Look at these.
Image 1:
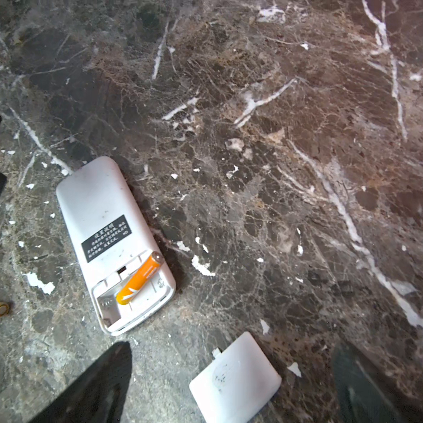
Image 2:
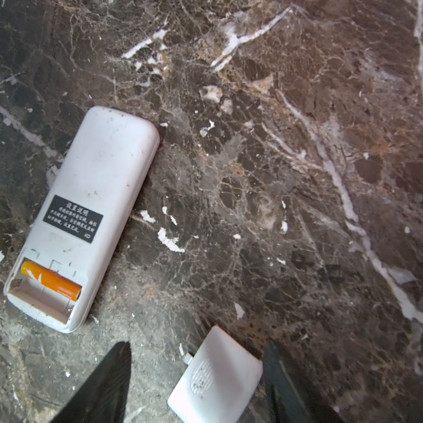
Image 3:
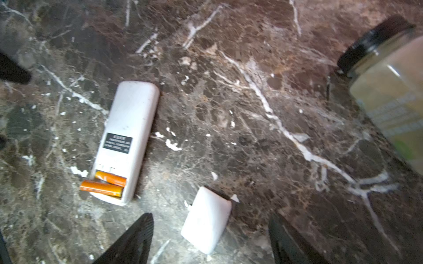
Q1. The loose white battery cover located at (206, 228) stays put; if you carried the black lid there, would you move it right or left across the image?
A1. Left

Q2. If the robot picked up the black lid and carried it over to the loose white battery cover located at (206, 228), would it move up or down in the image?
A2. Down

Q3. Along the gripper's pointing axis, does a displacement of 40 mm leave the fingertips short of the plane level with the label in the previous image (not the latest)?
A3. Yes

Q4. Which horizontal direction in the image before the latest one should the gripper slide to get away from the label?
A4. Right

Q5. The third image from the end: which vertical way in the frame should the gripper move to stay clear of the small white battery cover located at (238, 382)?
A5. Up

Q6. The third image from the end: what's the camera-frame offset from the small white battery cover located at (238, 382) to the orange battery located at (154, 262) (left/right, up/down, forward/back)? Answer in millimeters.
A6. Left by 56 mm, then up by 65 mm, then forward by 15 mm

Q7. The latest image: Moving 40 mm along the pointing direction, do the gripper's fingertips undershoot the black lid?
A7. Yes

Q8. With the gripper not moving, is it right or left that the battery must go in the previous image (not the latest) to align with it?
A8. Right

